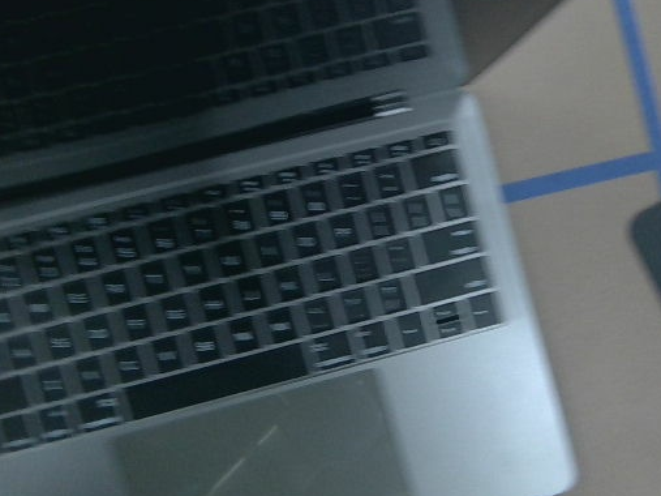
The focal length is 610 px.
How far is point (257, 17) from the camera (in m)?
0.30
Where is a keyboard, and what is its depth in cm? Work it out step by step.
Pixel: (102, 319)
Opposite edges: (181, 192), (233, 394)
Span in the image = sqrt((233 - 181)**2 + (394 - 192)**2) = 209 px
Real span ~ 10.6 cm
Distance = focal length * real span / span in the image = 610 * 10.6 / 209 = 30.9 cm
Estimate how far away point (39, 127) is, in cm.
29.7
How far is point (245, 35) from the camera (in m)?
0.30
